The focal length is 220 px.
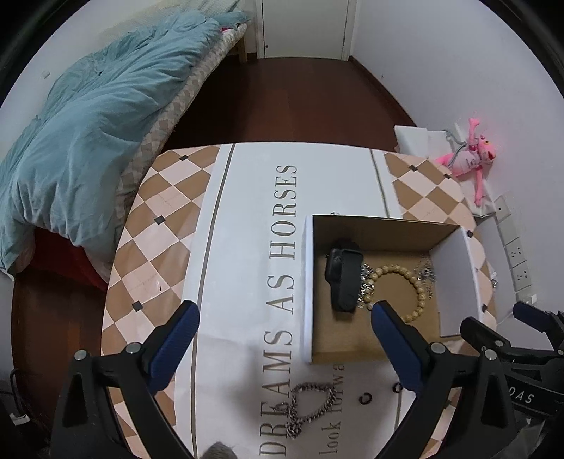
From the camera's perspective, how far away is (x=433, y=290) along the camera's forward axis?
0.714 feet

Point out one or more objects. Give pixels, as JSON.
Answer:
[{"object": "teal duvet", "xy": [88, 134]}, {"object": "braided chain necklace", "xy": [310, 406]}]

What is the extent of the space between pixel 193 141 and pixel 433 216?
1130 millimetres

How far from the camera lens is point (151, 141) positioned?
0.373 meters

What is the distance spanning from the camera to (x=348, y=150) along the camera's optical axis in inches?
12.54

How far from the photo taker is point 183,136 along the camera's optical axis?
3.371 feet

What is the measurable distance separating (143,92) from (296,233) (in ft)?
1.401

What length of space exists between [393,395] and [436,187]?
316mm

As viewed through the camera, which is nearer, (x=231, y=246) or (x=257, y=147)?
(x=231, y=246)

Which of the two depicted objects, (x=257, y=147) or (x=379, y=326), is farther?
(x=257, y=147)

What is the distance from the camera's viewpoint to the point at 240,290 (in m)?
0.225

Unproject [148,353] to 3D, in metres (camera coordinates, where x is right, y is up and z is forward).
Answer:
(-0.051, -0.043, 0.062)

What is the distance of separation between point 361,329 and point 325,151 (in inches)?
10.16

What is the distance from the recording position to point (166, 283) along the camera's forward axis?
227mm

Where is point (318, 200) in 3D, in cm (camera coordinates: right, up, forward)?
(4.6, 5.0, 27.5)

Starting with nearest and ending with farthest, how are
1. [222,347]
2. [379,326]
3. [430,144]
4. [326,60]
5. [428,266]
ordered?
[379,326] < [222,347] < [428,266] < [430,144] < [326,60]

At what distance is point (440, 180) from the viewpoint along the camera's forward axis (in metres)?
0.298

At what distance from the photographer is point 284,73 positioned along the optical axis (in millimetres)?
1392
